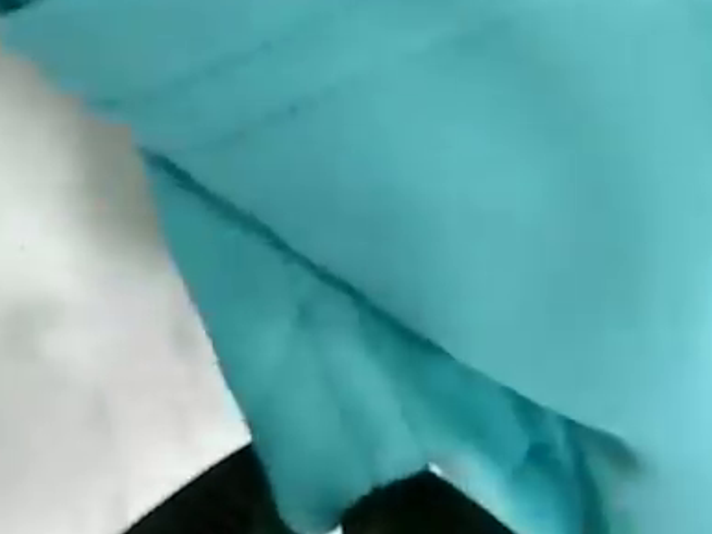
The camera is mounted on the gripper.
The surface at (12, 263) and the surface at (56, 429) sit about 1.3 in from each other.
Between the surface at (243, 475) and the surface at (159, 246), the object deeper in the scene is the surface at (159, 246).
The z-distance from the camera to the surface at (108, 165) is 5.2 in.
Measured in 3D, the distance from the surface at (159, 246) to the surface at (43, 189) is 0.8 in.
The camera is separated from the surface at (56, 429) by 6.0 in.
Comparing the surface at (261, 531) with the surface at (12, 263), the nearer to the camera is the surface at (261, 531).
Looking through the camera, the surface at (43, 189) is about 5.2 in away.
